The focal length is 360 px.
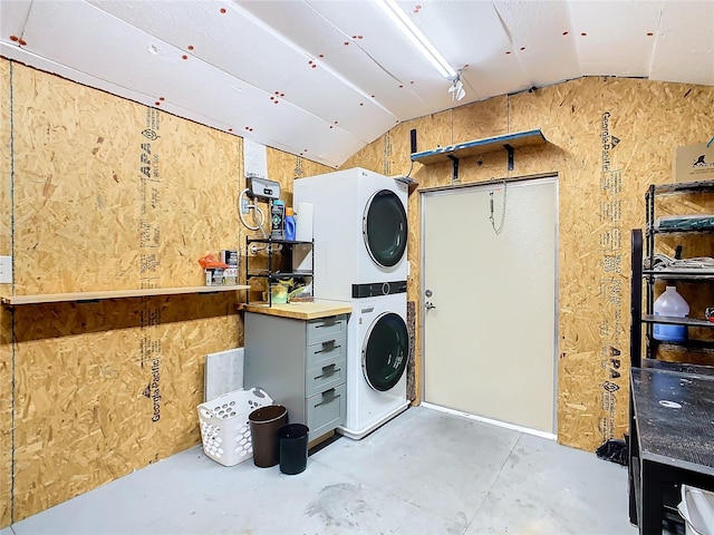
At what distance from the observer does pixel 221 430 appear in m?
2.35

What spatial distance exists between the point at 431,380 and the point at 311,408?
1338 mm

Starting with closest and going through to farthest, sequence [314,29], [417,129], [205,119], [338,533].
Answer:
[338,533], [314,29], [205,119], [417,129]

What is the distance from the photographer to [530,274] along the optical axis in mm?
2871

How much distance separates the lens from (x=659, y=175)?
233 centimetres

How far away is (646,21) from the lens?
179 centimetres

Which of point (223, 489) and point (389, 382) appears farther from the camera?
point (389, 382)

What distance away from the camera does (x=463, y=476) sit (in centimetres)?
226

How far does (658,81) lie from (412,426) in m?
2.96

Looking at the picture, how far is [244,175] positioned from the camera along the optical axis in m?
2.94

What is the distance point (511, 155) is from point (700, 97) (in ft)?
3.59

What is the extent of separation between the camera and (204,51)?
6.95 feet

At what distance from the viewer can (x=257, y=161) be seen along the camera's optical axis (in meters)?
3.03

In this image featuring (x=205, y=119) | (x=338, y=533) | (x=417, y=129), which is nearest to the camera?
(x=338, y=533)

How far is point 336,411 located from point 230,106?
91.2 inches

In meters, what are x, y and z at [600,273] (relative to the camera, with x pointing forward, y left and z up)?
(2.53, -1.69, -0.04)

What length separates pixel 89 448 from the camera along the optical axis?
6.91 feet

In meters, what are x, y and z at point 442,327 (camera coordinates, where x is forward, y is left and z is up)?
(3.29, -0.77, -0.54)

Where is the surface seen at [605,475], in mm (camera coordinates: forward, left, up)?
(2279, -1553, -1302)

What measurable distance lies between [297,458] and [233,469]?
0.44m

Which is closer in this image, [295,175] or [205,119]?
[205,119]

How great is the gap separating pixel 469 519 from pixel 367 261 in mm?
1716

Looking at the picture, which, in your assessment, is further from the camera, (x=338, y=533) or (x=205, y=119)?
(x=205, y=119)
